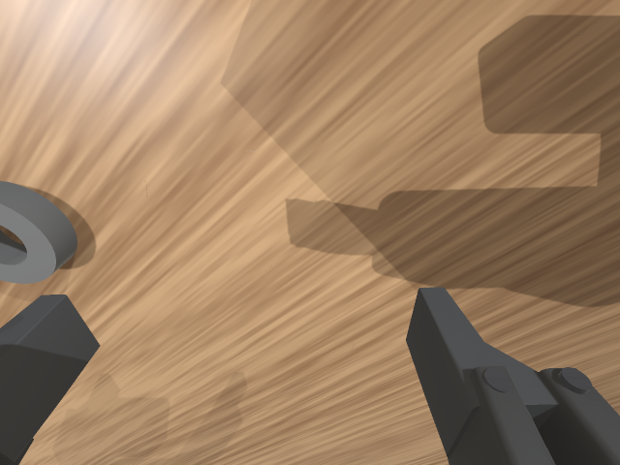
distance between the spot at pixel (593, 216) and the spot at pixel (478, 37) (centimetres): 14.2
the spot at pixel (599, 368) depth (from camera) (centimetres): 27.5
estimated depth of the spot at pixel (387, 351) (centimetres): 25.6
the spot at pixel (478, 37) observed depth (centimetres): 12.9
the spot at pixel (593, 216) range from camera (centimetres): 18.2
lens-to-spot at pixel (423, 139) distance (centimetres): 15.4
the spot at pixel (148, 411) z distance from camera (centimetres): 30.8
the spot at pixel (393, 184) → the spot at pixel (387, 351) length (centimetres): 16.3
